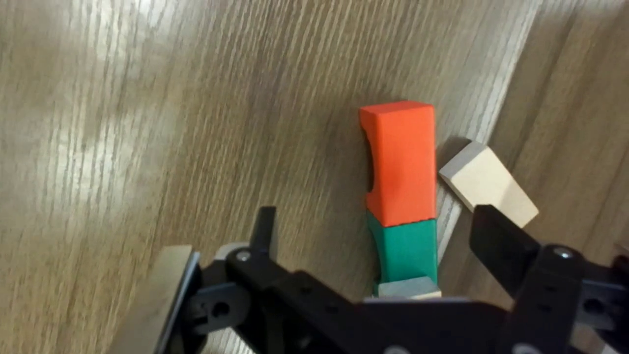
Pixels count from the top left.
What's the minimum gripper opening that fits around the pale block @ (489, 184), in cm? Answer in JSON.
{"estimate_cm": 3.1}

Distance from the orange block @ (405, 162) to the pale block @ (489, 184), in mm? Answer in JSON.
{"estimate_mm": 64}

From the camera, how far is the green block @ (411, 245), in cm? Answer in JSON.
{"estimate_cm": 19.5}

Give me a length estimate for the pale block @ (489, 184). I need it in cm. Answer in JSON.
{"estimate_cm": 6.4}

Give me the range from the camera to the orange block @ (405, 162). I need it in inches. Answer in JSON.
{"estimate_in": 7.1}

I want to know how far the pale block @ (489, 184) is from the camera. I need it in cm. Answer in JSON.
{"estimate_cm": 21.0}

